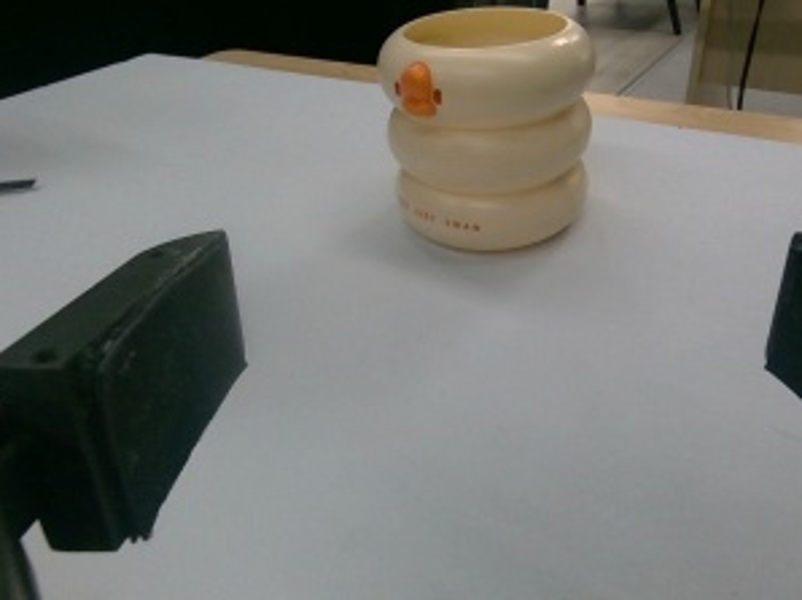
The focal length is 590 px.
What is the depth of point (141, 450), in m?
0.07
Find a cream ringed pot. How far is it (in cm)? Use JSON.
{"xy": [483, 68], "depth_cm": 24.0}
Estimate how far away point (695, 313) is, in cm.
24.8
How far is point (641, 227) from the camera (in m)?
0.31
